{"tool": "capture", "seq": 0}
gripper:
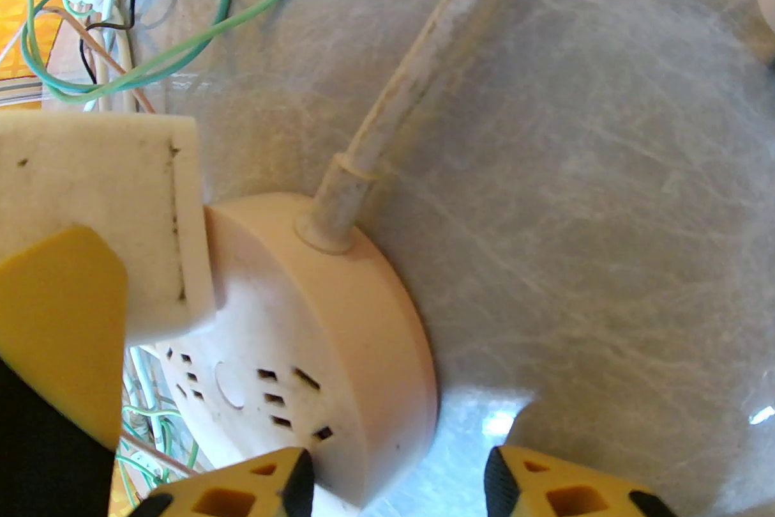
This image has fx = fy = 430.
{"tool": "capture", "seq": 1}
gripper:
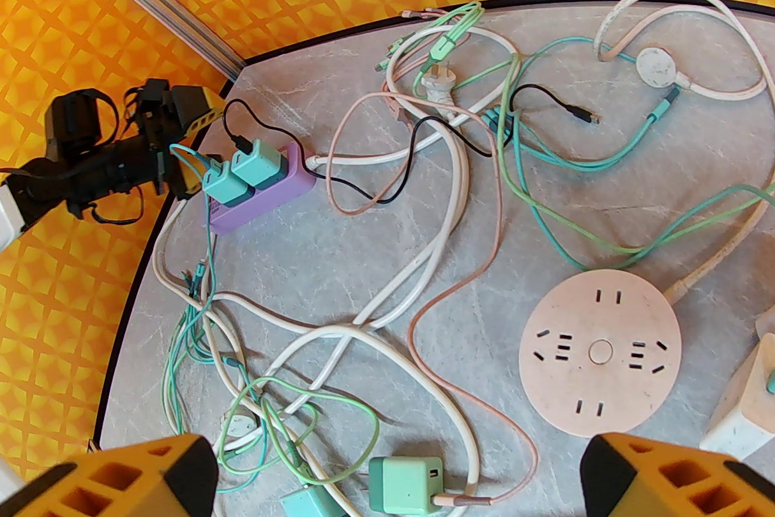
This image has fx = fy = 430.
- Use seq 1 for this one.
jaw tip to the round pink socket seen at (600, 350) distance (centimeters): 17.3
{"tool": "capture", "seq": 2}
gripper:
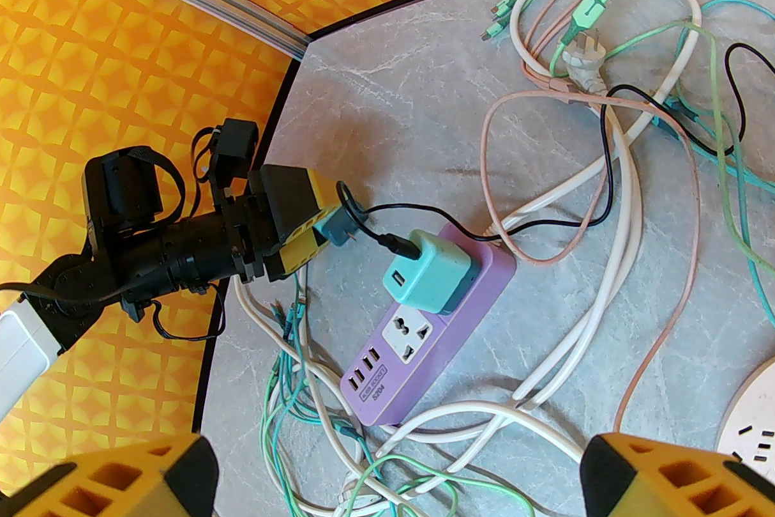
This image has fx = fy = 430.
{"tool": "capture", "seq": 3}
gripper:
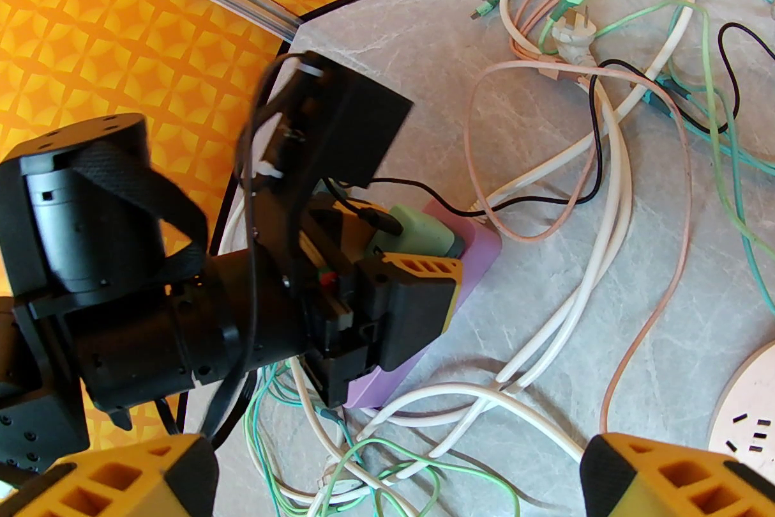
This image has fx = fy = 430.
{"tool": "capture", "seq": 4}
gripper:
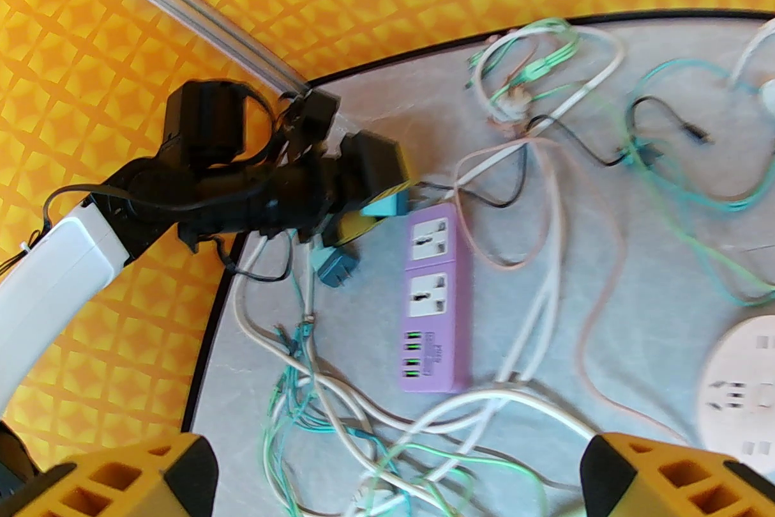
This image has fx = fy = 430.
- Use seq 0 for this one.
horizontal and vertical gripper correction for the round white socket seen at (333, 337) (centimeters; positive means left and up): (1.3, 3.1)
